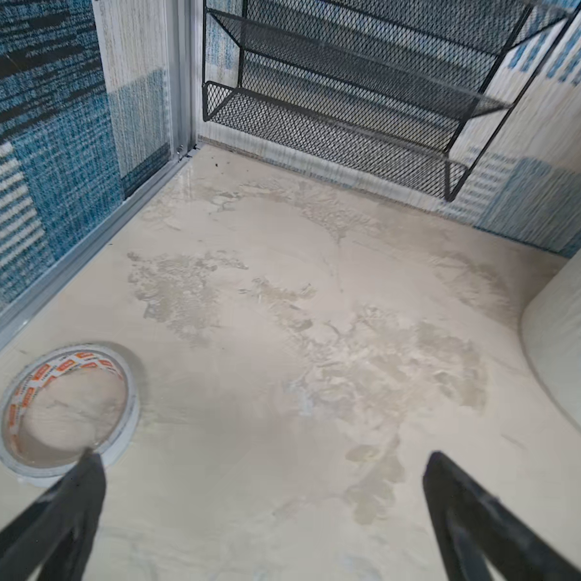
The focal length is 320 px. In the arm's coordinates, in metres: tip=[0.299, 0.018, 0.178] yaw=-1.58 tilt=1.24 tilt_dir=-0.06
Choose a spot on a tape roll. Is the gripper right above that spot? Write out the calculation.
Tape roll: at (65, 407)
Where the gripper would land: (221, 552)
Gap right in the image ~ -0.126 m
Gap up in the image ~ 0.082 m
Image right, in the arm's axes = (cos(yaw), sin(yaw)) = (cos(-1.58), sin(-1.58)) = (-0.009, -1.000)
Image up, in the arm's axes = (-sin(yaw), cos(yaw)) = (1.000, -0.009)
Move = gap right * image right + gap up * image up = -0.126 * (-0.009, -1.000) + 0.082 * (1.000, -0.009) = (0.083, 0.125) m
Goal = tip + move = (0.299, 0.018) + (0.083, 0.125) = (0.382, 0.143) m
Length of the move = sqrt(0.083**2 + 0.125**2) = 0.150 m
Lined up (within 0.02 m)? 0.150 >= 0.02, so no
